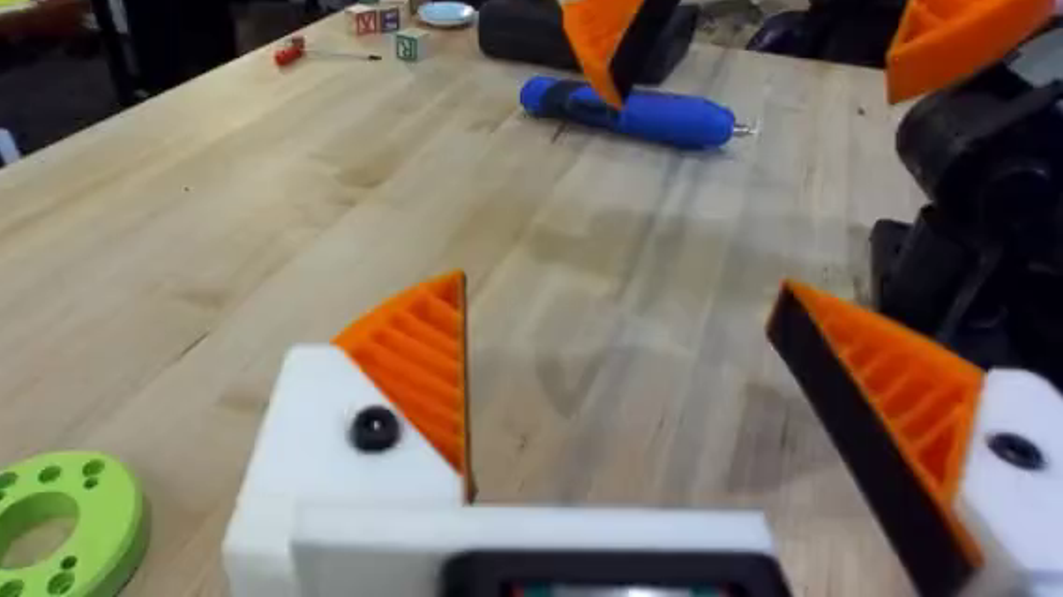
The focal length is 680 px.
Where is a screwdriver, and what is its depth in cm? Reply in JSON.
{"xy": [678, 120], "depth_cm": 62.8}
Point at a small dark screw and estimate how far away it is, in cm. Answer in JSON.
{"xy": [1011, 446], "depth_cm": 11.2}
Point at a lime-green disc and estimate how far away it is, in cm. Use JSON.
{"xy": [75, 485], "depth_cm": 31.7}
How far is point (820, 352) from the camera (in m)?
0.149
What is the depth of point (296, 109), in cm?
71.8
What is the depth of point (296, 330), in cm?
43.4
